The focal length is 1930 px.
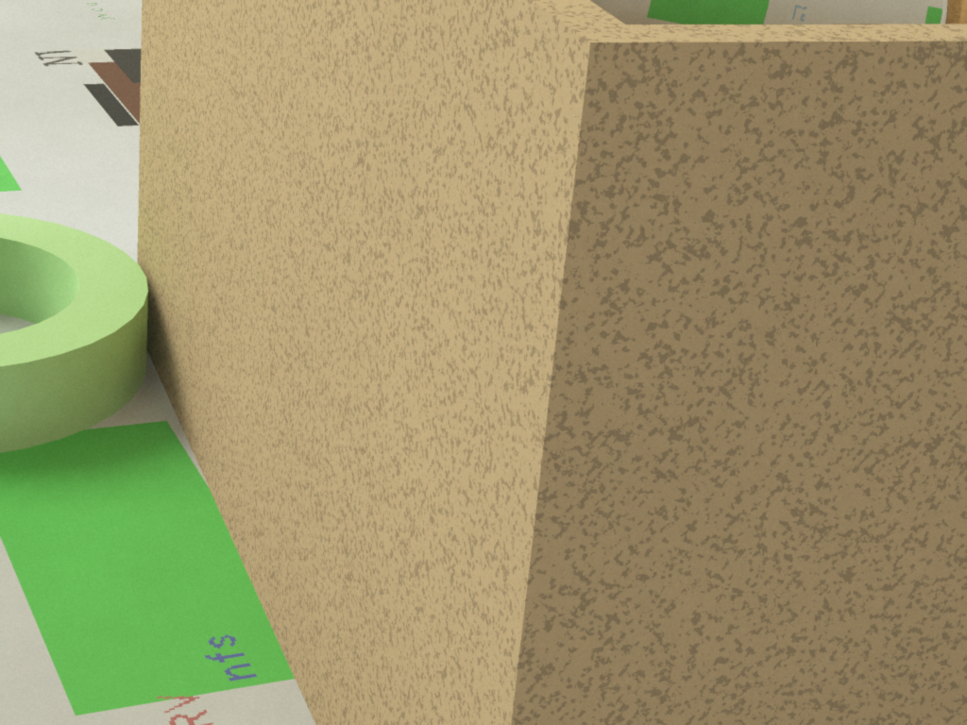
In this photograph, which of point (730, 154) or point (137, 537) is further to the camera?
point (137, 537)

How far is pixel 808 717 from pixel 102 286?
284 mm

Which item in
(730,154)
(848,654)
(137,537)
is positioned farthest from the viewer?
(137,537)

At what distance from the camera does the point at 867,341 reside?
276 mm

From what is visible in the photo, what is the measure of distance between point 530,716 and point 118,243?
372mm

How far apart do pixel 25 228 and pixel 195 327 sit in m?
0.104

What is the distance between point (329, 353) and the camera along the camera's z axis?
0.366 meters

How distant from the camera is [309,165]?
1.219ft

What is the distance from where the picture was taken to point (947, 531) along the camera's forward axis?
297 millimetres

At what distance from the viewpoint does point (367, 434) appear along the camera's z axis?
34.5 cm

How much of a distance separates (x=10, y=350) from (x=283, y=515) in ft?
0.376

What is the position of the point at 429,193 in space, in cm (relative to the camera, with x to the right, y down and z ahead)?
(-0.9, -2.7, 30.4)

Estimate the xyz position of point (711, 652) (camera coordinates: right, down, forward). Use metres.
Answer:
(0.034, 0.044, 0.291)

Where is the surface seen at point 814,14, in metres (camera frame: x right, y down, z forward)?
(0.068, -0.072, 0.398)

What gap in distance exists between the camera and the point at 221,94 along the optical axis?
440 mm

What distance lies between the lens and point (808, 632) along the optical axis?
29.6cm

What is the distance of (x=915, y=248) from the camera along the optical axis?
0.892 ft

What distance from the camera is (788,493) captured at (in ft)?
0.928

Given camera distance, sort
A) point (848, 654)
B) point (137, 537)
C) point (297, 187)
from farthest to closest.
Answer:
point (137, 537)
point (297, 187)
point (848, 654)

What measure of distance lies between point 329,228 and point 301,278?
0.024 metres

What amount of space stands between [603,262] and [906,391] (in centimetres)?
5.6

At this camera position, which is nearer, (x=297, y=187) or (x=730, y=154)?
(x=730, y=154)
